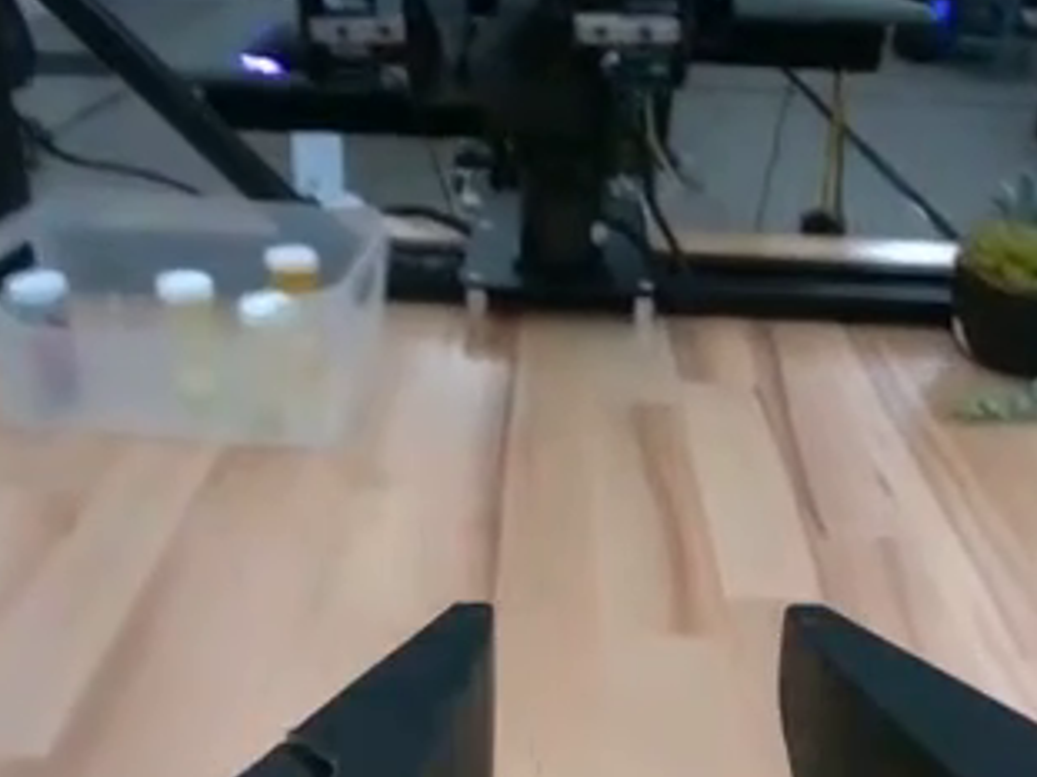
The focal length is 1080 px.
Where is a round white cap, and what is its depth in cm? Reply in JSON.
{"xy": [295, 258], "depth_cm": 58.6}
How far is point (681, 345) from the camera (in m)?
0.681
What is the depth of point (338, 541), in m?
0.472
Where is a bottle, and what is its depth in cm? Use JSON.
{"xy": [35, 288], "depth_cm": 53.1}
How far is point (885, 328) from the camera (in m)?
0.727
